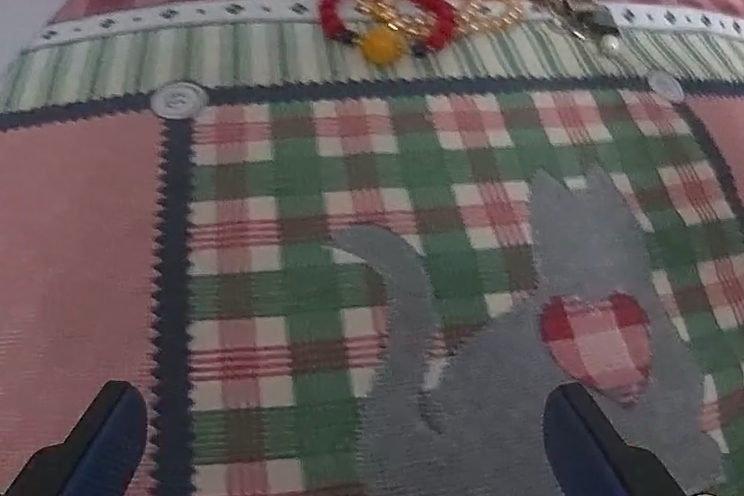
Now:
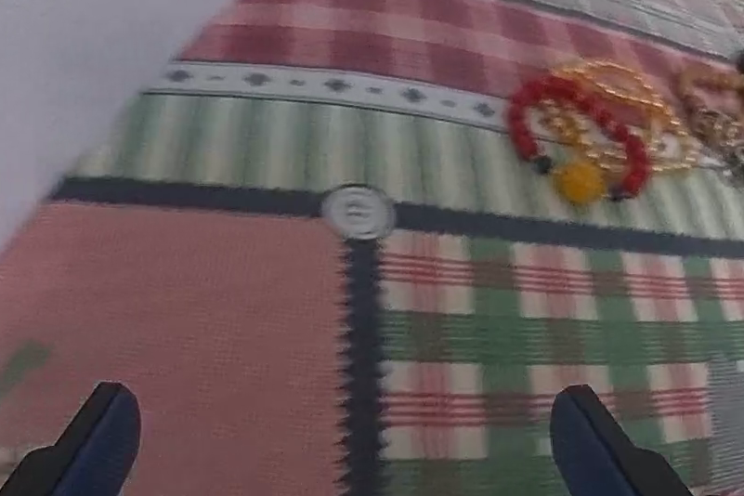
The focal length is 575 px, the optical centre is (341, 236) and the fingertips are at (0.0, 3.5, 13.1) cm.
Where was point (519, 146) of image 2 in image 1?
[327, 28]
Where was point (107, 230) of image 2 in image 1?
out of view
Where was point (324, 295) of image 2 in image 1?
[145, 163]
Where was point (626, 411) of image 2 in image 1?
[430, 226]
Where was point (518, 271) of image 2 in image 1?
[318, 122]
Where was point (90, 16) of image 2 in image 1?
out of view
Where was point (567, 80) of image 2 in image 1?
out of view
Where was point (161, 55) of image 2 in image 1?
[36, 22]
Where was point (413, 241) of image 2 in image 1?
[222, 113]
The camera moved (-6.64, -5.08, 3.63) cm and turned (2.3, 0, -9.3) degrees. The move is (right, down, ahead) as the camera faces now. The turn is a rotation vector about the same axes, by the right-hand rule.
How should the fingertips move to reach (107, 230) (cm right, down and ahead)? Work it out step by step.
Same point in image 1: out of view, so can't triangulate
Depth: about 18.0 cm
Right of the camera: about -7.8 cm
Down from the camera: about -0.2 cm
Offset = (right, down, depth) - fingertips = (-7.8, -0.2, 18.0) - (0.0, 3.5, 13.1) = (-7.8, -3.7, 4.9) cm
Between the fingers? no
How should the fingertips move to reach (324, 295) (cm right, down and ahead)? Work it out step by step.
Same point in image 1: (145, 163)
Lens distortion: small
With the camera's turn undone = (145, 163) rotated by (-2.3, 0, 9.3) degrees = (158, 156)
Parallax in x = 158 - 324 = -166 px
Pixels from centre = 158 - 341 = -183 px
Depth = (focal length * move right - pixels from centre * move ahead) / parallax = (575 * (-6.64) - (-183) * 3.63) / (-166) = (-3818 - (-664.29)) / (-166) = -3153.71 / (-166) = 19.0 cm
Right of the camera = (x - centre x) * depth / focal length = (324 - 341) * 19.0 / 575 = -0.6 cm
Down from the camera = (y - centre y) * depth / focal length = (295 - 236) * 19.0 / 575 = 1.9 cm
Offset = (right, down, depth) - fingertips = (-0.6, 1.9, 19.0) - (0.0, 3.5, 13.1) = (-0.6, -1.6, 5.9) cm
Between the fingers? no
